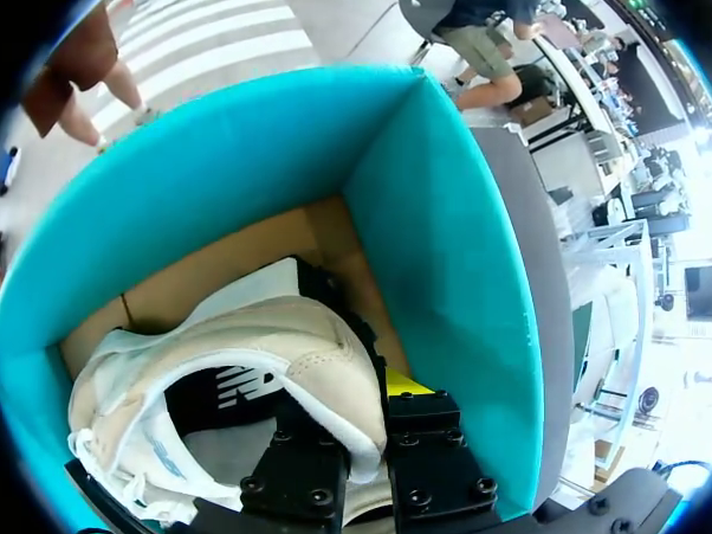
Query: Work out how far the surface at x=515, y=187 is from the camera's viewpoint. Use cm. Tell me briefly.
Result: The depth of the surface at x=515, y=187 is 27.4 cm.
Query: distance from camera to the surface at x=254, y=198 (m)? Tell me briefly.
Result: The surface at x=254, y=198 appears at a camera distance of 0.132 m.
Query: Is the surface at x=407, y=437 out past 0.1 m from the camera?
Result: No
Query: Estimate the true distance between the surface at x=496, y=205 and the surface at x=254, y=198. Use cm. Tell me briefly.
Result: The Euclidean distance from the surface at x=496, y=205 to the surface at x=254, y=198 measures 12.3 cm.
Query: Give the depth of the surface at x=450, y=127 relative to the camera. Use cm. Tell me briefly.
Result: Measured from the camera, the surface at x=450, y=127 is 7.3 cm away.
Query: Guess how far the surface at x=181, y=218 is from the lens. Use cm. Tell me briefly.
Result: The estimated depth of the surface at x=181, y=218 from the camera is 10.4 cm.
